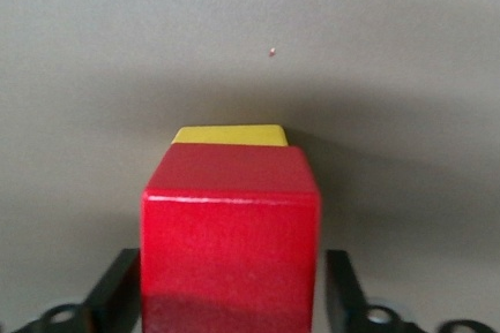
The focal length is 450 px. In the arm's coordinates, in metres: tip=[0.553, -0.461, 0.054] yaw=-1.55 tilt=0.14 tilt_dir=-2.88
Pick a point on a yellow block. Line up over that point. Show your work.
Yellow block: at (270, 134)
Spot straight below the gripper: (234, 270)
Gap right in the image ≈ 0.017 m
Gap up in the image ≈ 0.038 m
Image right, in the arm's axes = (cos(yaw), sin(yaw)) = (cos(-1.55), sin(-1.55)) = (0.021, -1.000)
Image up, in the arm's axes = (-sin(yaw), cos(yaw)) = (1.000, 0.021)
Move = gap right × image right + gap up × image up = 0.017 × (0.021, -1.000) + 0.038 × (1.000, 0.021) = (0.038, -0.016) m
Goal = tip + move = (0.553, -0.461) + (0.038, -0.016) = (0.591, -0.477) m
Distance to move = √(0.038² + (-0.016)²) = 0.041 m
Lined up before the move (within 0.02 m)? 0.041 ≥ 0.02, so no
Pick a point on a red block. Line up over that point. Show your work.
Red block: at (231, 211)
Spot straight below the gripper: (234, 270)
Gap right in the image ≈ 0.001 m
Gap up in the image ≈ 0.039 m
Image right, in the arm's axes = (cos(yaw), sin(yaw)) = (cos(-1.55), sin(-1.55)) = (0.021, -1.000)
Image up, in the arm's axes = (-sin(yaw), cos(yaw)) = (1.000, 0.021)
Move = gap right × image right + gap up × image up = 0.001 × (0.021, -1.000) + 0.039 × (1.000, 0.021) = (0.039, 0.000) m
Goal = tip + move = (0.553, -0.461) + (0.039, 0.000) = (0.592, -0.461) m
Distance to move = √(0.039² + 0.000²) = 0.039 m
Lined up before the move (within 0.02 m)? 0.039 ≥ 0.02, so no
